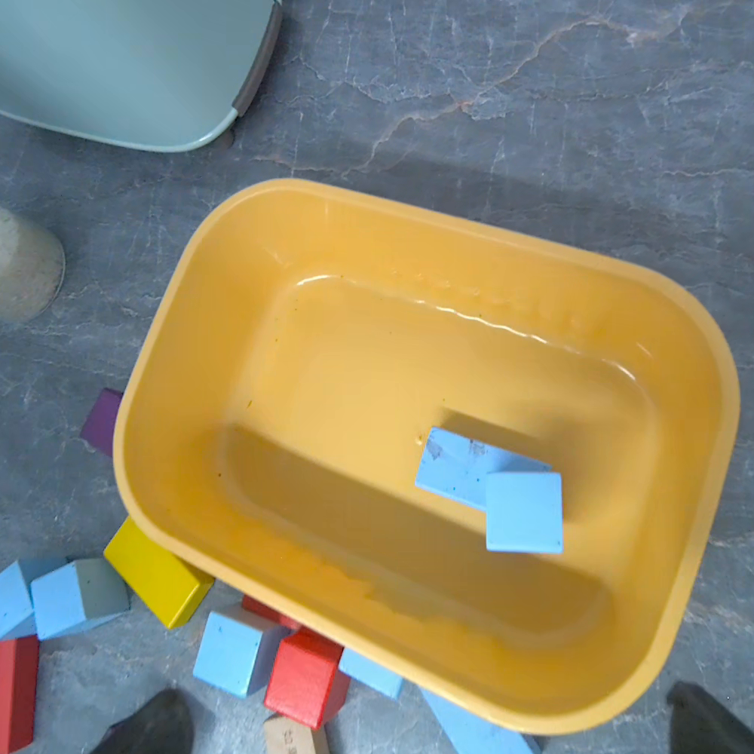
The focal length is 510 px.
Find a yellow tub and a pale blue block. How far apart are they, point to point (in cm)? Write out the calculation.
Yellow tub: at (360, 320), depth ≈ 28.0 cm
Pale blue block: at (455, 464), depth ≈ 24.1 cm
Gap across the image ≈ 8.7 cm
Depth gap = 28.0 - 24.1 = 3.9 cm
Straight-line distance = √(gap across the image² + depth gap²) = √(8.7² + 3.9²) = 9.5 cm
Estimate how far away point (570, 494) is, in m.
0.242
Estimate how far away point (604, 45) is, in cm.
28.2
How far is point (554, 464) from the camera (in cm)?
24.6
